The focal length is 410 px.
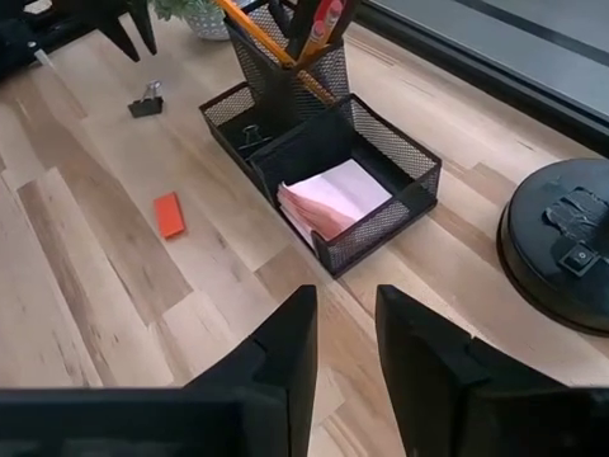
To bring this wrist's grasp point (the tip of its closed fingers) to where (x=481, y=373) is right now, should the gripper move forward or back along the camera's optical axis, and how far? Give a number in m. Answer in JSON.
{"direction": "back", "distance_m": 0.047}

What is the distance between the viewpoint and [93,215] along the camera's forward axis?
390 millimetres

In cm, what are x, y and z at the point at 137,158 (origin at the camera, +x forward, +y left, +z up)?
(42.2, 16.8, 7.1)

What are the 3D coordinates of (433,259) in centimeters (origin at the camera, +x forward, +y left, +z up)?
(30.5, -9.6, -2.3)

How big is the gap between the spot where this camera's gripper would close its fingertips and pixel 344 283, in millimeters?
200

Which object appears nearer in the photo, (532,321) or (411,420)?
(411,420)

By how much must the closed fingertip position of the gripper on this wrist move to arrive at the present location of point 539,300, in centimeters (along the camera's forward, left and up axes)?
(15.8, -14.1, -2.8)

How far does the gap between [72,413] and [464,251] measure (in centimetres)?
30.3

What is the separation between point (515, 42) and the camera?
165.2 centimetres

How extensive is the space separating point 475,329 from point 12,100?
0.585 meters

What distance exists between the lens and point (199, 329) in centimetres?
30.7

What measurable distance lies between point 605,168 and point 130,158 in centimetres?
41.7

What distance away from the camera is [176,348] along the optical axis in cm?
30.2

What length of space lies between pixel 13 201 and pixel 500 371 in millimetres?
483

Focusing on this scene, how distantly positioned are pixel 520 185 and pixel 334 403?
200 mm

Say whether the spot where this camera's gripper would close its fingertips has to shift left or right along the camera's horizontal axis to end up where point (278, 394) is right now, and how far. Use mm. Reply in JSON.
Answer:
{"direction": "left", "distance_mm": 17}

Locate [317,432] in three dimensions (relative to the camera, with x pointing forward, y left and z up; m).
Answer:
(0.255, -0.008, -0.126)

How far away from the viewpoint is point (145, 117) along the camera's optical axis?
0.457 meters

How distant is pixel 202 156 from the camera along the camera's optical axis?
40.7cm

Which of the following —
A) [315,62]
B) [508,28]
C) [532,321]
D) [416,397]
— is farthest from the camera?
[508,28]

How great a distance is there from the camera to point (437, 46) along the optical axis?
16.54 inches

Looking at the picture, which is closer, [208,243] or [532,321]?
[532,321]

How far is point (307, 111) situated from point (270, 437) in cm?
31.1

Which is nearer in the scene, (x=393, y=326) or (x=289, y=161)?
(x=393, y=326)

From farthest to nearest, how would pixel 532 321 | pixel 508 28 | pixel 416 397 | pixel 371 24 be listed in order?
pixel 508 28, pixel 371 24, pixel 532 321, pixel 416 397

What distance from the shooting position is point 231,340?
298 millimetres

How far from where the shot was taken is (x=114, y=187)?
1.331 ft
